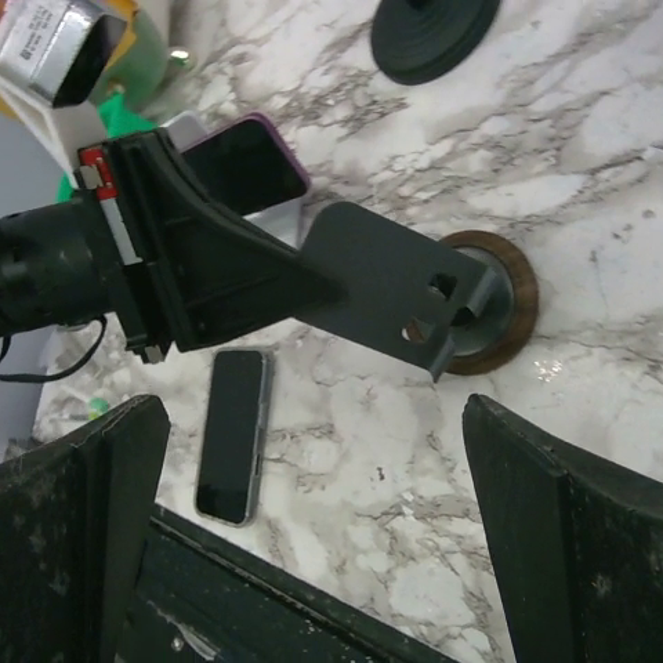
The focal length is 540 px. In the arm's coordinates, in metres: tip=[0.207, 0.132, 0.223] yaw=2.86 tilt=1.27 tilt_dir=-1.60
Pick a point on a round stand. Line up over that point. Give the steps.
Round stand: at (421, 37)
Spot straight below the gripper: (563, 456)
Error right in the picture ~ -0.050 m
Error up in the picture ~ 0.316 m
Picture right, in the arm's axes = (cos(yaw), sin(yaw)) = (cos(2.86), sin(2.86)) = (-0.961, 0.278)
Picture up, in the arm's axes = (-sin(yaw), cos(yaw)) = (-0.278, -0.961)
Move = error right * picture right + error up * picture up = -0.050 * (-0.961, 0.278) + 0.316 * (-0.278, -0.961) = (-0.040, -0.318) m
Goal = tip + move = (0.207, 0.132) + (-0.040, -0.318) = (0.167, -0.186) m
Distance to move = sqrt((-0.040)**2 + (-0.318)**2) = 0.321 m
Already lined up (within 0.02 m)? 0.321 >= 0.02, so no
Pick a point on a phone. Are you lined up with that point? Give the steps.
Phone: at (228, 479)
Spot straight below the gripper: (563, 456)
Error right in the picture ~ -0.274 m
Error up in the picture ~ 0.000 m
Picture right, in the arm's axes = (cos(yaw), sin(yaw)) = (cos(2.86), sin(2.86)) = (-0.961, 0.278)
Picture up, in the arm's axes = (-sin(yaw), cos(yaw)) = (-0.278, -0.961)
Move = error right * picture right + error up * picture up = -0.274 * (-0.961, 0.278) + 0.000 * (-0.278, -0.961) = (0.263, -0.076) m
Goal = tip + move = (0.207, 0.132) + (0.263, -0.076) = (0.470, 0.056) m
Distance to move = sqrt(0.263**2 + (-0.076)**2) = 0.274 m
Lined up (within 0.02 m)? 0.274 >= 0.02, so no
